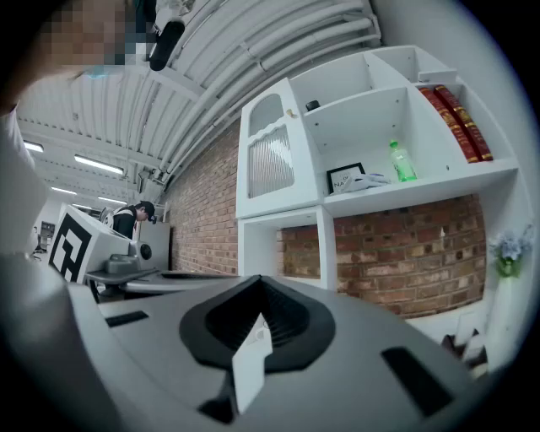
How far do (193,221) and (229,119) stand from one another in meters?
1.324

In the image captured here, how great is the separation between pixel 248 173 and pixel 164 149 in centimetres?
256.9

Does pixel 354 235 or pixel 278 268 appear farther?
pixel 278 268

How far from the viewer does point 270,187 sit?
0.392 m

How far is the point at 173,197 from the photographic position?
2.378 metres

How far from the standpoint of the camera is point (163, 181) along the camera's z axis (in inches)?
100.87

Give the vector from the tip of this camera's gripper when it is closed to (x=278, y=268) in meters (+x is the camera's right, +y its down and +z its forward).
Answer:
(0.089, 0.238, 0.561)

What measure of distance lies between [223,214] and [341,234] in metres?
0.898

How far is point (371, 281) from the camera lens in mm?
394

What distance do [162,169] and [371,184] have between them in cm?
298.2

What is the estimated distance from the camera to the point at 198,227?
1346 mm

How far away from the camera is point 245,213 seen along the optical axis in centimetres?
42.8

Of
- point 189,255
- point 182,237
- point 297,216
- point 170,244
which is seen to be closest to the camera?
point 297,216

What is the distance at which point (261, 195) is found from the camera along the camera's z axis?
0.396m

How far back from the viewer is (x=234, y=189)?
101.3cm

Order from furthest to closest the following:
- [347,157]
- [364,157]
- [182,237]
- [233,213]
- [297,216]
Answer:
1. [182,237]
2. [233,213]
3. [347,157]
4. [364,157]
5. [297,216]

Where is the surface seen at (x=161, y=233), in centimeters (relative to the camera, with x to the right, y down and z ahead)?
(-181.0, 30.8, 189.1)

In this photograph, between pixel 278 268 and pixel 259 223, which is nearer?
pixel 259 223

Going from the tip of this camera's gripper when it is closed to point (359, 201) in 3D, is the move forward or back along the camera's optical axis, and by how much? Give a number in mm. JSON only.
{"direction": "forward", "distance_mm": 167}

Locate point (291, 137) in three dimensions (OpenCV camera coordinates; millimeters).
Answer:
(87, -248, 358)

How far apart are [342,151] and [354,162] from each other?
0.256 feet

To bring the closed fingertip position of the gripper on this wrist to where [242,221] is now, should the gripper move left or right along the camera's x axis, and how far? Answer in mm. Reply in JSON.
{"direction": "left", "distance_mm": 70}

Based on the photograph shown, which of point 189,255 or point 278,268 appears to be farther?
point 189,255

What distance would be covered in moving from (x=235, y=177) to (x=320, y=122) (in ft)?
2.583

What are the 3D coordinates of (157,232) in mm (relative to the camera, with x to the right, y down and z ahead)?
(-1854, 288, 1831)

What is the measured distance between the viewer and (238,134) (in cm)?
114.4

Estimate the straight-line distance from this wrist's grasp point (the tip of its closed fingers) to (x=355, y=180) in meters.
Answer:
0.269
